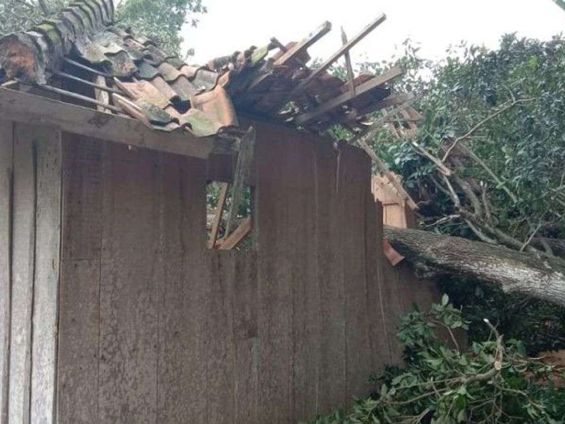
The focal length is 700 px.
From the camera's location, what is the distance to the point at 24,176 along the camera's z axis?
13.9ft

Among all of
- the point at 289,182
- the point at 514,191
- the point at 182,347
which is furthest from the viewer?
the point at 514,191

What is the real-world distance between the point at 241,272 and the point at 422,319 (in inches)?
74.1

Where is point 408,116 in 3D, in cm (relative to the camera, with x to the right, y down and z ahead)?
(144, -109, 803)

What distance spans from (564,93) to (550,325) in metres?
3.57

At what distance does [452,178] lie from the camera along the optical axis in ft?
26.1

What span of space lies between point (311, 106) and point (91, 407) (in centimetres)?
276

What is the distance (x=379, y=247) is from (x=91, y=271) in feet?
10.8

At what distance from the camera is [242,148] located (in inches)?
181

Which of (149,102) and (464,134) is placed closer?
(149,102)

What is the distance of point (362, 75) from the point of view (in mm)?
5103

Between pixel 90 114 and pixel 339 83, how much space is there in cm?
215

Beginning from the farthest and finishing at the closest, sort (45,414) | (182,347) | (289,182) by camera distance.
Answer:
1. (289,182)
2. (182,347)
3. (45,414)

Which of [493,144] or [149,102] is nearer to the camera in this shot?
[149,102]

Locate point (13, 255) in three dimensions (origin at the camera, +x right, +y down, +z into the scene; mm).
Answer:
(-1644, 265, 4257)

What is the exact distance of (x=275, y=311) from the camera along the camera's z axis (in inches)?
217

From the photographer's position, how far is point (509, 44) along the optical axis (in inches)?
312

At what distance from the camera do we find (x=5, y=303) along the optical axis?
4.27 metres

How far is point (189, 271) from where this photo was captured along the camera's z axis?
478 cm

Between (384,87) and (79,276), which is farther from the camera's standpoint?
(384,87)

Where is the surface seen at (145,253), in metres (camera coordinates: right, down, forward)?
(-0.88, 0.27, 4.49)

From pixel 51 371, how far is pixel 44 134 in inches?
54.5

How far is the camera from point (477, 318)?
7254mm
